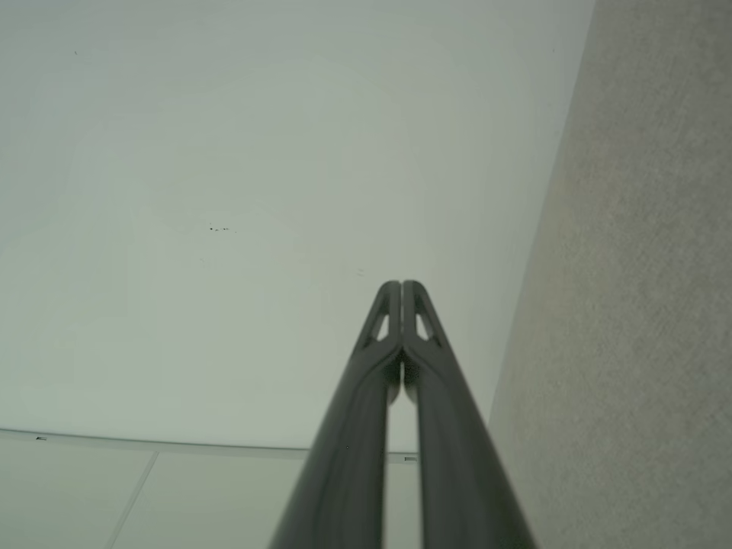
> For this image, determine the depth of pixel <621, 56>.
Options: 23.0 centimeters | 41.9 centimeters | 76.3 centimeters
23.0 centimeters
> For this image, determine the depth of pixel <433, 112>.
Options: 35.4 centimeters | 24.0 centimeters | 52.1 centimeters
52.1 centimeters
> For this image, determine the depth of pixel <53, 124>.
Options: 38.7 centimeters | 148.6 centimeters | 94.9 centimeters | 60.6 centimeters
60.6 centimeters
